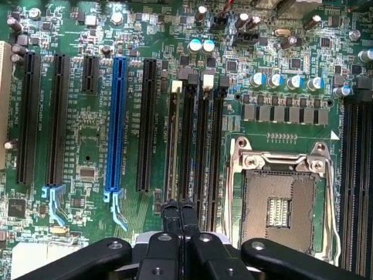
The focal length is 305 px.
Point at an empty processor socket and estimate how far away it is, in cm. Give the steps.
Pixel: (279, 201)
Opposite edges: (243, 208), (312, 213)
Span in the image = sqrt((312 - 243)**2 + (213 - 208)**2) = 69 px
Real span ~ 4.9 cm
Distance from the camera = focal length * real span / span in the image = 305 * 4.9 / 69 = 21.7 cm
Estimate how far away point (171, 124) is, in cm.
20.8
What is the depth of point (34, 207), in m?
0.211
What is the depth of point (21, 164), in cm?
20.3
